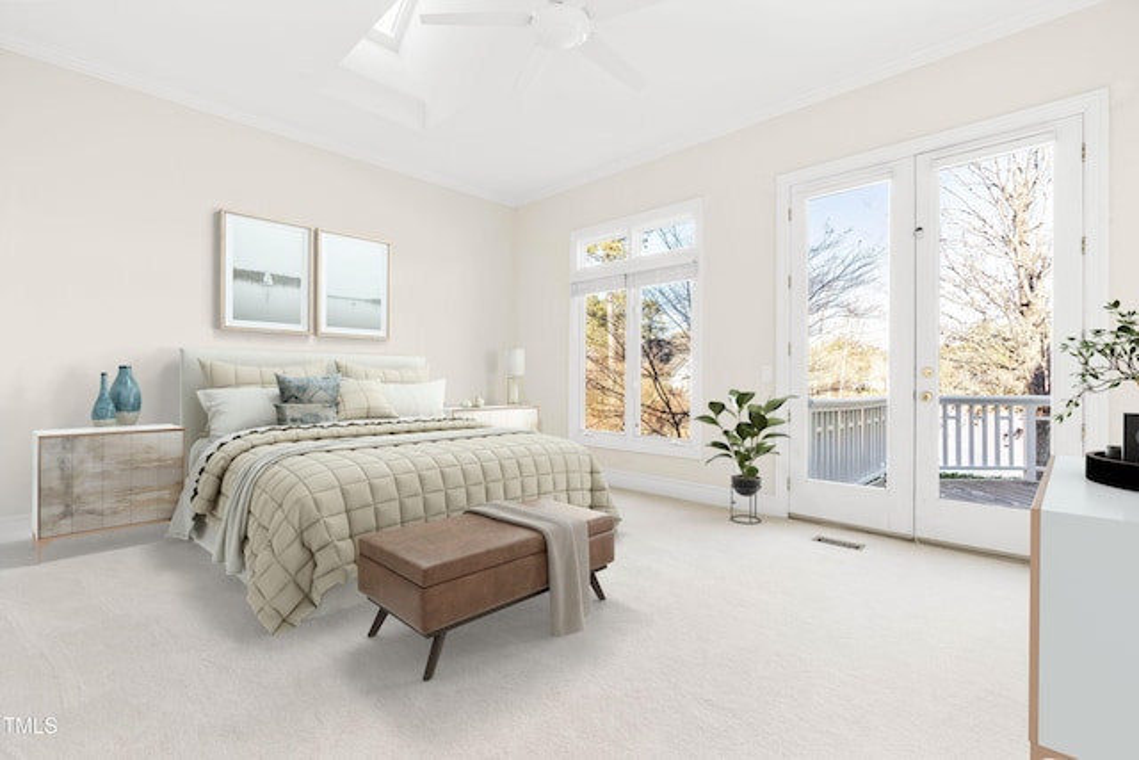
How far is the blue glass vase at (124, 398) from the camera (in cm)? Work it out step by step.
Endpoints: (119, 366), (133, 424)
Real size ≈ 38.5 cm
Size in pixels = √((133 − 119)² + (424 − 366)²) = 60 px
Focal length ≈ 530 px
Distance from the camera = focal length × real size ÷ size in pixels = 530 × 38.5 ÷ 60 = 340.1 cm
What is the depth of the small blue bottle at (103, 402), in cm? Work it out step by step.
Endpoints: (103, 371), (103, 426)
Real size ≈ 34.1 cm
Size in pixels = 426 − 371 = 55 px
Distance from the camera = focal length × real size ÷ size in pixels = 530 × 34.1 ÷ 55 = 328.6 cm
